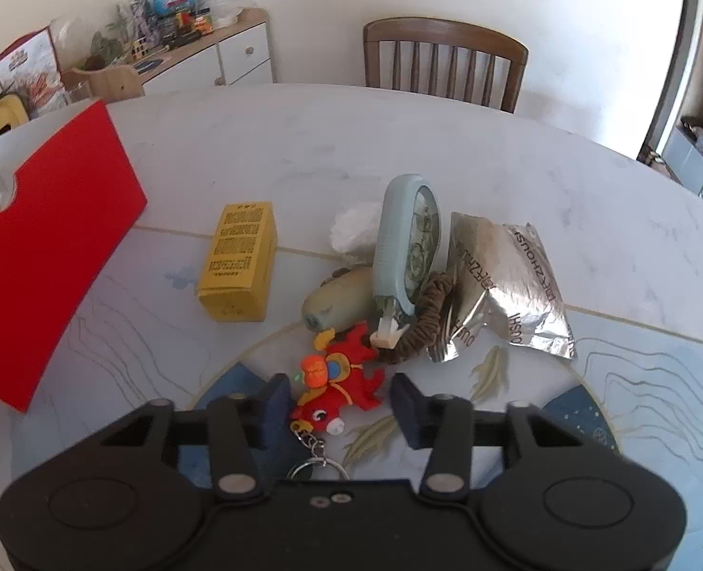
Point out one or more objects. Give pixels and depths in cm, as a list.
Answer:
- red toy keychain [338,384]: 14.3 cm

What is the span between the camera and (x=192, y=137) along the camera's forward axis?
0.347 m

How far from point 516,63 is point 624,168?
0.624 metres

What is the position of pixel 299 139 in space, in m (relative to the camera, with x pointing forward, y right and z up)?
(0.323, -0.050, 0.144)

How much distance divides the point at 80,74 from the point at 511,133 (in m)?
0.775

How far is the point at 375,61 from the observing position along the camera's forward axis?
32.99 inches

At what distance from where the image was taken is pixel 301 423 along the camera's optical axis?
0.477ft

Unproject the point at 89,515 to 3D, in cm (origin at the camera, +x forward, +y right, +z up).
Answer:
(3.6, -4.3, -3.7)

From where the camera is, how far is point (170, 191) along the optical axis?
281 mm

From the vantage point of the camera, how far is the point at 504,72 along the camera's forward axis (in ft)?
2.580

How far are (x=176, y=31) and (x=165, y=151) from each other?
28.05 inches

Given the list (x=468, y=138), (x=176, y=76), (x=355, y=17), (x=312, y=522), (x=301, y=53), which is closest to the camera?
(x=312, y=522)

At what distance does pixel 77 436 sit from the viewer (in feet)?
0.475

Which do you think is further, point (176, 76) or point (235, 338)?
point (176, 76)

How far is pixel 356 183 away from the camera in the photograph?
0.898ft

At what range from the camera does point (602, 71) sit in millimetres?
719

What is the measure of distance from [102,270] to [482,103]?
1.022m

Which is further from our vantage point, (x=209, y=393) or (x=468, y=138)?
(x=468, y=138)
